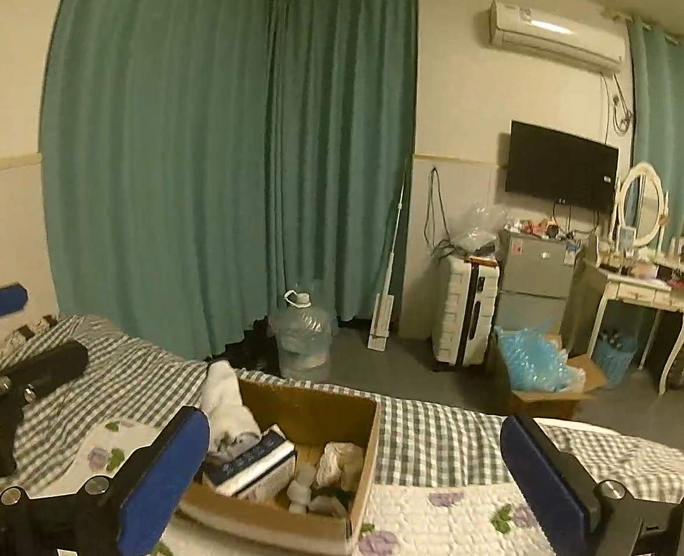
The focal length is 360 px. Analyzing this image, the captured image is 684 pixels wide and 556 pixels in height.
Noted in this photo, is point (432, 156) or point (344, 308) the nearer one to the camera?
point (432, 156)

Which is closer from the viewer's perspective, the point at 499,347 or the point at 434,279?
the point at 499,347

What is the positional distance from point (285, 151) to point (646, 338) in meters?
2.733

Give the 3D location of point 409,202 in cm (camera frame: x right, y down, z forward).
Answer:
(40.2, -45.3, 208.2)

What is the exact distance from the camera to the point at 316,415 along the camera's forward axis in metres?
0.457

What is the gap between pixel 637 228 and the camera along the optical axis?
165.7 cm

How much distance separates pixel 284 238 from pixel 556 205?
68.15 inches

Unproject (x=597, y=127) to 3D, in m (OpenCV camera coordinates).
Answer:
(1.539, -0.968, 1.635)

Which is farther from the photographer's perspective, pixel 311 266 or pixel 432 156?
pixel 311 266

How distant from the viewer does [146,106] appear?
111.2cm

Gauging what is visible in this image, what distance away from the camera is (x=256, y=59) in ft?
5.968

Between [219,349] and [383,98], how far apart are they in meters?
1.745

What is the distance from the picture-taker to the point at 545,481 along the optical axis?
70 mm

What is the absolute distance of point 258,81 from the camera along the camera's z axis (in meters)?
1.900

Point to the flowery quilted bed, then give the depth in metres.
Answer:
[414,533], 0.345 metres

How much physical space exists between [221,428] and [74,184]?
3.299 ft

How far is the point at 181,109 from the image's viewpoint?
1.317 metres

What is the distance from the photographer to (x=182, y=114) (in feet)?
4.367
